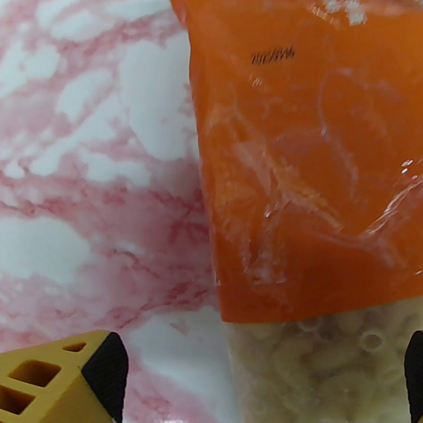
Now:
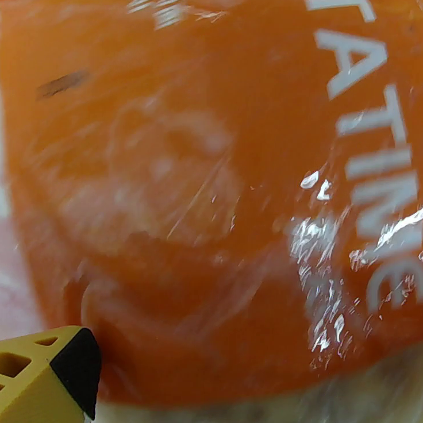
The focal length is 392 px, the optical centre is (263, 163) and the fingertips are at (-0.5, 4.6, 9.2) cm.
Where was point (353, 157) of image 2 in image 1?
out of view
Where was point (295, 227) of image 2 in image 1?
out of view
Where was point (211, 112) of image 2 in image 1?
[391, 80]
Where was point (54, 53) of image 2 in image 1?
[262, 32]
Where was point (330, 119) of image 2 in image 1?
out of view
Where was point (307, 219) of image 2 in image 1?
out of view
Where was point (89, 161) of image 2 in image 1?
[302, 107]
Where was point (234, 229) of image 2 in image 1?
[408, 155]
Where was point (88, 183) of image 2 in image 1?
[300, 122]
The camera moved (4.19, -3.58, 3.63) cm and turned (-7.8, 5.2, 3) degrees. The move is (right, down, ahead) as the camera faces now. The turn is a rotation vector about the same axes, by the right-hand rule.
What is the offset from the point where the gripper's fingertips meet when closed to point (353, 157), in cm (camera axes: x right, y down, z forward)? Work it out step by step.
Same point in image 1: out of view, so can't triangulate
Depth ≈ 8.4 cm
Right of the camera = (x − centre x) × depth / focal length = (353 − 263) × 8.4 / 392 = 1.9 cm
Down from the camera = (y − centre y) × depth / focal length = (157 − 163) × 8.4 / 392 = -0.1 cm
Offset = (right, down, depth) − fingertips = (1.9, -0.1, 8.4) − (-0.5, 4.6, 9.2) = (2.4, -4.7, -0.8) cm
If I closed now, would that point be between the fingertips? no
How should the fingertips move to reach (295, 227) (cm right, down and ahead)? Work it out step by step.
Same point in image 1: out of view, so can't triangulate
Depth ≈ 8.4 cm
Right of the camera = (x − centre x) × depth / focal length = (295 − 263) × 8.4 / 392 = 0.7 cm
Down from the camera = (y − centre y) × depth / focal length = (227 − 163) × 8.4 / 392 = 1.4 cm
Offset = (right, down, depth) − fingertips = (0.7, 1.4, 8.4) − (-0.5, 4.6, 9.2) = (1.2, -3.2, -0.8) cm
If I closed now, would that point be between the fingertips? no
